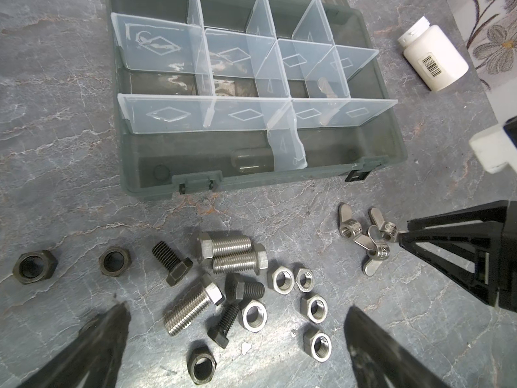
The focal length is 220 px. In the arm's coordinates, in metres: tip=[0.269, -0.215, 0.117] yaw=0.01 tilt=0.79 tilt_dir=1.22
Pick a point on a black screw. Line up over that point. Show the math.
Black screw: pixel (216, 333)
Where the gripper would land: (197, 285)
Offset right in the image ~ 0.017 m
Offset up in the image ~ -0.035 m
Image right, in the arm's axes = (cos(yaw), sin(yaw)) = (cos(0.01), sin(0.01)) = (1.000, 0.010)
Image up, in the arm's axes = (-sin(yaw), cos(yaw)) = (-0.010, 1.000)
Move = offset right * image right + offset up * image up = 0.017 * (1.000, 0.010) + (-0.035) * (-0.010, 1.000) = (0.017, -0.035) m
New position = tip + move = (0.269, -0.215) + (0.017, -0.035) = (0.286, -0.250) m
Length of the move = sqrt(0.017**2 + (-0.035)**2) = 0.039 m
Lined up before the move (within 0.02 m)? 0.039 >= 0.02, so no
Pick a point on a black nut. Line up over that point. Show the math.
Black nut: pixel (36, 264)
Where the gripper would land: (197, 285)
Offset right in the image ~ -0.118 m
Offset up in the image ~ 0.017 m
Image right, in the arm's axes = (cos(yaw), sin(yaw)) = (cos(0.01), sin(0.01)) = (1.000, 0.010)
Image up, in the arm's axes = (-sin(yaw), cos(yaw)) = (-0.010, 1.000)
Move = offset right * image right + offset up * image up = -0.118 * (1.000, 0.010) + 0.017 * (-0.010, 1.000) = (-0.118, 0.016) m
New position = tip + move = (0.269, -0.215) + (-0.118, 0.016) = (0.151, -0.199) m
Length of the move = sqrt((-0.118)**2 + 0.016**2) = 0.119 m
Lined up before the move (within 0.02 m)? 0.119 >= 0.02, so no
